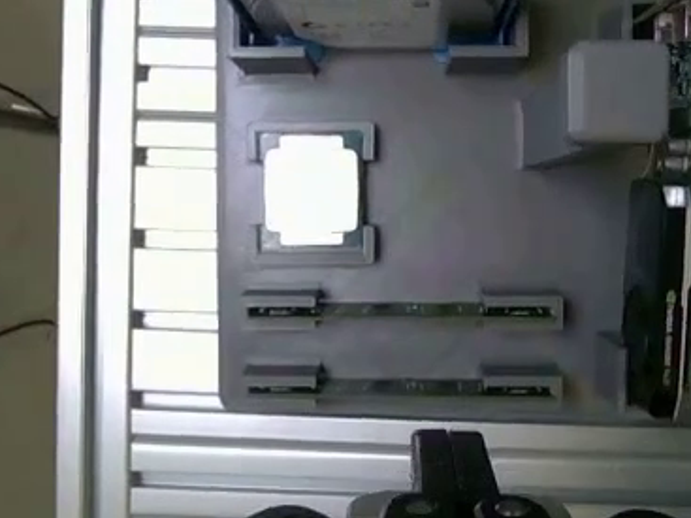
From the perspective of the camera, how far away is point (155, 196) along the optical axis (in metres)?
0.36

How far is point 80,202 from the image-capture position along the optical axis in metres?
0.37

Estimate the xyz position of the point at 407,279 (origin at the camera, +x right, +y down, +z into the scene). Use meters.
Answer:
(0.029, 0.010, 0.345)

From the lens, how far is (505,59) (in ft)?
1.01

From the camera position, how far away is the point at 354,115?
13.50 inches

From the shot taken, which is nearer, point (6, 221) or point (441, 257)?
point (441, 257)

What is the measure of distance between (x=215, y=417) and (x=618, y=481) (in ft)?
0.65

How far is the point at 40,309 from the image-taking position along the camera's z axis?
50.26 inches

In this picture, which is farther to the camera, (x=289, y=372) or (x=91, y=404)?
(x=91, y=404)

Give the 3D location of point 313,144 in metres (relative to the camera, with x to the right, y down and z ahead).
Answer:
(-0.014, -0.052, 0.334)

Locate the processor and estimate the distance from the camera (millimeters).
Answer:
(311, 189), 333 millimeters

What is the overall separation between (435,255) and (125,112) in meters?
0.17

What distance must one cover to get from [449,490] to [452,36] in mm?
235

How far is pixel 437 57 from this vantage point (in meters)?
0.34

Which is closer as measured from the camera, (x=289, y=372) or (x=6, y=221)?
(x=289, y=372)

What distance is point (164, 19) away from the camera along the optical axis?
0.36 m

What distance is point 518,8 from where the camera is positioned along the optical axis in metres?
0.30

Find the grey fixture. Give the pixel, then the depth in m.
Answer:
(430, 236), 0.343 m

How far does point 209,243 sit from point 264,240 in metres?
0.04
